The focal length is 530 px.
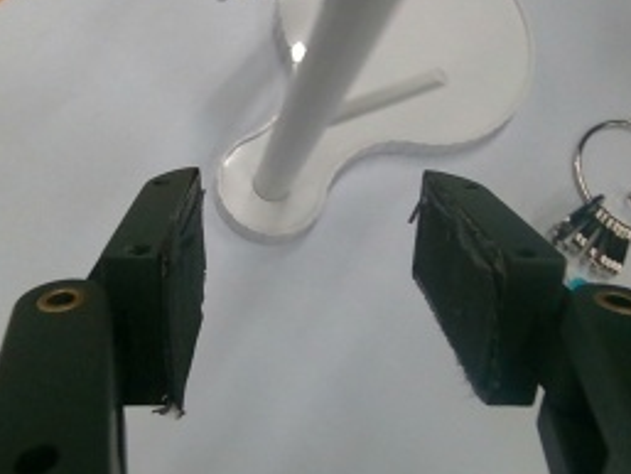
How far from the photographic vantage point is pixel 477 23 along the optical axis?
1.143 feet

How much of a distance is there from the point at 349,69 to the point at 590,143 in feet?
0.833

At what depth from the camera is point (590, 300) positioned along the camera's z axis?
0.077m

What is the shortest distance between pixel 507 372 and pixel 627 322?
0.061 feet

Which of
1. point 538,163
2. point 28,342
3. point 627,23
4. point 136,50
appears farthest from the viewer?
point 627,23

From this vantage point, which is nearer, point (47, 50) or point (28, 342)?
point (28, 342)

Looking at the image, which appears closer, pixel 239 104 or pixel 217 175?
pixel 217 175

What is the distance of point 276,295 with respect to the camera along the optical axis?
27.7 centimetres

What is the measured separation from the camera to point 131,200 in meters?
0.270

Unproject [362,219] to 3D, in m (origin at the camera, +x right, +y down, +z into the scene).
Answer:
(0.025, -0.010, 0.302)

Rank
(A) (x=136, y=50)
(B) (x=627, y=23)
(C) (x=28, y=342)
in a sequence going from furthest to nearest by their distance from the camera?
(B) (x=627, y=23)
(A) (x=136, y=50)
(C) (x=28, y=342)

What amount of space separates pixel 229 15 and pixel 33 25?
0.365 ft

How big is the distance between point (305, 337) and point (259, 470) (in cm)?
6.6

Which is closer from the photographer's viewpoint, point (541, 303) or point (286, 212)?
point (541, 303)

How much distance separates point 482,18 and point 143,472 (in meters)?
0.331

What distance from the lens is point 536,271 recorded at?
0.079m

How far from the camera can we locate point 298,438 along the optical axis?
26.2cm

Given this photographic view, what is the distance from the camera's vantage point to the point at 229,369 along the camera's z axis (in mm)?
261

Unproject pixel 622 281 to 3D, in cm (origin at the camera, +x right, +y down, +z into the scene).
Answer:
(18.5, 2.7, 33.7)

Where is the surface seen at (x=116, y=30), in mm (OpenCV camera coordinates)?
(-114, -118, 293)

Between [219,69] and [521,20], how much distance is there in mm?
203

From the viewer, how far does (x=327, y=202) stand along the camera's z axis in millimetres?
300

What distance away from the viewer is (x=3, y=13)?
0.278 m
